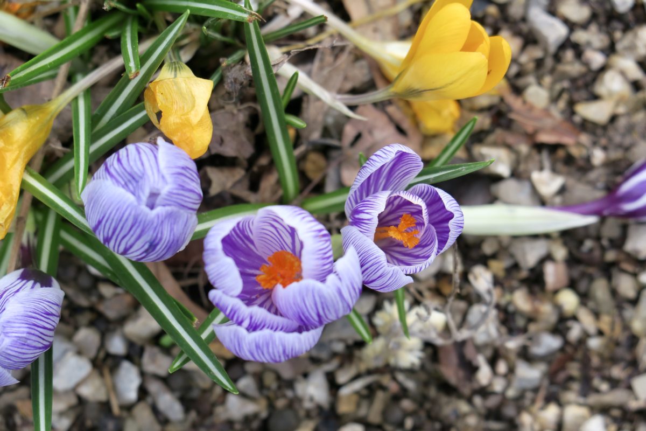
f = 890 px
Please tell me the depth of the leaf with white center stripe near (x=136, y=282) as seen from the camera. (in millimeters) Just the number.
301

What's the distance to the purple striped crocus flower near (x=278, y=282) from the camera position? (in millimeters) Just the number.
268

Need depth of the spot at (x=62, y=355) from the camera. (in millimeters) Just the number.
379

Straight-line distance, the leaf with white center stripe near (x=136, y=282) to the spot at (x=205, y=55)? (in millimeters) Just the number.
98

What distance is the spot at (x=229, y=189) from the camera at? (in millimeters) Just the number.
363

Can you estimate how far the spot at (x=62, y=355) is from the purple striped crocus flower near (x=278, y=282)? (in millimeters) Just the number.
154

